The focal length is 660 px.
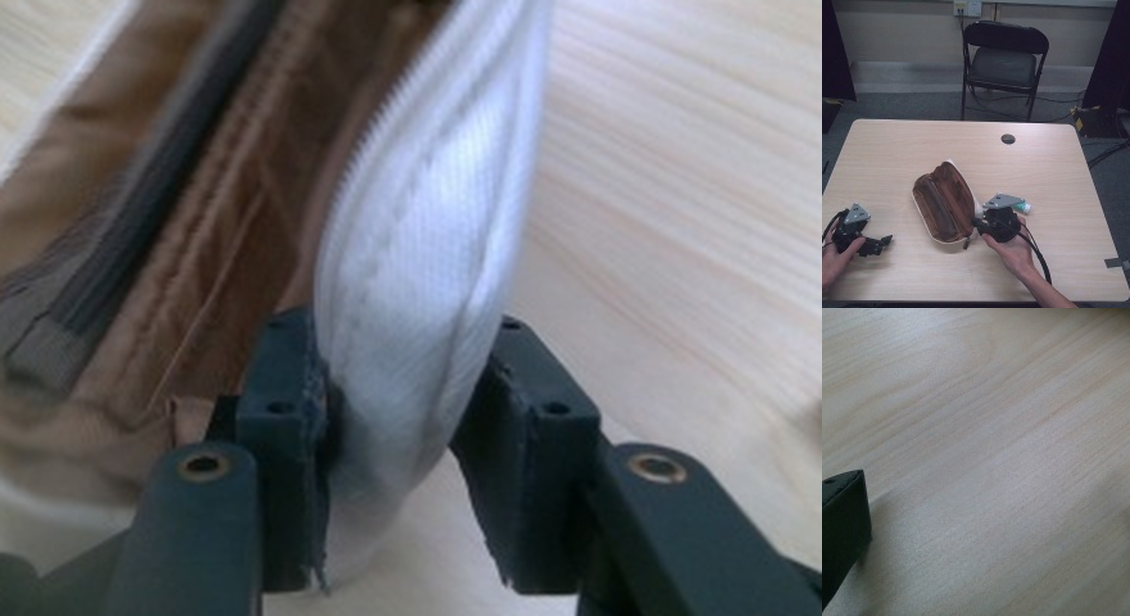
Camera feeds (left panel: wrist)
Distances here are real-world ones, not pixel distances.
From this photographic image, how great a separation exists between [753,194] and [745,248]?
22 millimetres

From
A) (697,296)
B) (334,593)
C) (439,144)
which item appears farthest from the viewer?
(697,296)

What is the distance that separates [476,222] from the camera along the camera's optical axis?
8.3 centimetres

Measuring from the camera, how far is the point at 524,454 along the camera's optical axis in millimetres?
77

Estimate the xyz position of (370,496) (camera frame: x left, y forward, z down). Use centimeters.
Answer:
(0.6, 9.3, 2.7)

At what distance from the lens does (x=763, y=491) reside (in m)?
0.16

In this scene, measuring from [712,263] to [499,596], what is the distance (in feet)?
0.36

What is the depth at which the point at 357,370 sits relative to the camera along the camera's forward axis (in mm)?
85

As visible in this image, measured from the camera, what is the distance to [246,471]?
0.07m

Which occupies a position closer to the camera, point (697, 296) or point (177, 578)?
point (177, 578)

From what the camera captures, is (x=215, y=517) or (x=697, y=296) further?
(x=697, y=296)

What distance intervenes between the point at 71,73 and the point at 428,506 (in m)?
0.22

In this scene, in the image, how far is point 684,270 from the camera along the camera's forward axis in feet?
0.63

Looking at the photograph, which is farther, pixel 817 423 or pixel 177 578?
pixel 817 423

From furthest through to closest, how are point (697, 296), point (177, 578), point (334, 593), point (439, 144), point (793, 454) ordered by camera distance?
point (697, 296) > point (793, 454) > point (334, 593) > point (439, 144) > point (177, 578)

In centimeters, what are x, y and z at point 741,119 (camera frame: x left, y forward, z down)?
(-10.6, 22.9, -6.1)

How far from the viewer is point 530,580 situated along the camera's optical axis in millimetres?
81

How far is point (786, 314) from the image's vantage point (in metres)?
0.18

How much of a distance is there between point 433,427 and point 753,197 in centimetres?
16.4

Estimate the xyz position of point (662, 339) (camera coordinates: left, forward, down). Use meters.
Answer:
(-0.065, 0.179, 0.008)

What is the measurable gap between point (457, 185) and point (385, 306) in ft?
0.06

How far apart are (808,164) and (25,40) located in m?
0.29

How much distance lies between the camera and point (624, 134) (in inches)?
8.79
